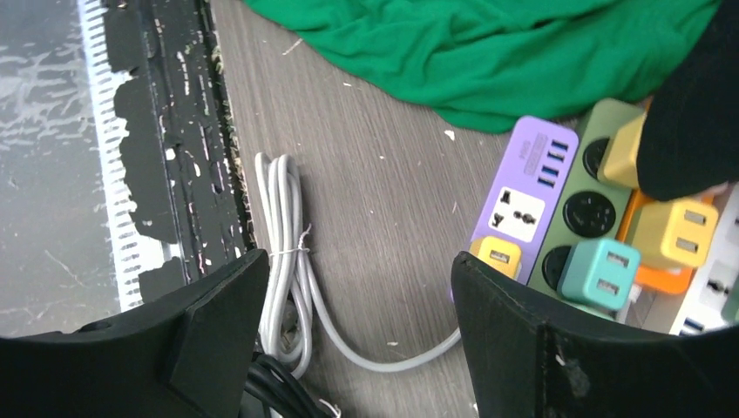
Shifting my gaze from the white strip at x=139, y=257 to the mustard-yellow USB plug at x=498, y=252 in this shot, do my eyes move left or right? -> Right.
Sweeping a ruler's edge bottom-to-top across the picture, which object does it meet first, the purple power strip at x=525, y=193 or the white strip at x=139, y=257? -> The white strip.
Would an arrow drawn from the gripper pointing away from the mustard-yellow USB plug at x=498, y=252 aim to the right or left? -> Left.
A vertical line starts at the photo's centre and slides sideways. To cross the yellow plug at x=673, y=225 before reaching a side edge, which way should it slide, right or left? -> Right.
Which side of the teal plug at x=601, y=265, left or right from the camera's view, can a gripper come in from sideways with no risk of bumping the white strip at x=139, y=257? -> Right.
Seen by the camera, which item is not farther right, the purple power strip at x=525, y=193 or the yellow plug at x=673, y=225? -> The purple power strip.
